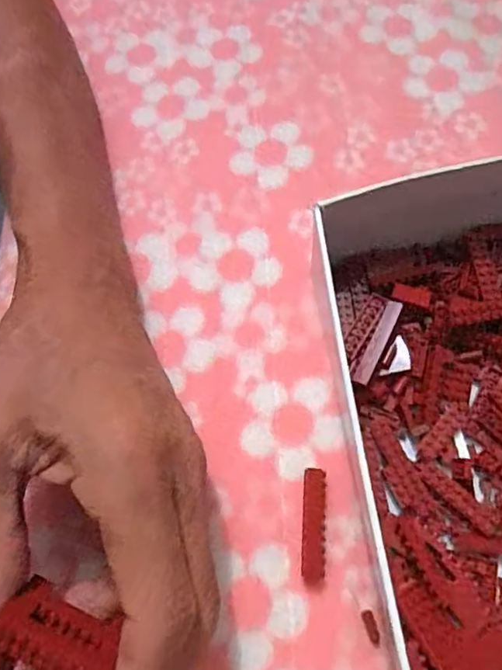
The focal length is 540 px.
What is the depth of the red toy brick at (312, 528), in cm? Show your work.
Endpoints: (314, 468), (312, 587)
Actual span ≈ 4.8 cm
Apparent span = √((314 - 312)² + (587 - 468)²) = 119 px
Depth = focal length · actual span / apparent span = 540 · 4.8 / 119 = 21.8 cm
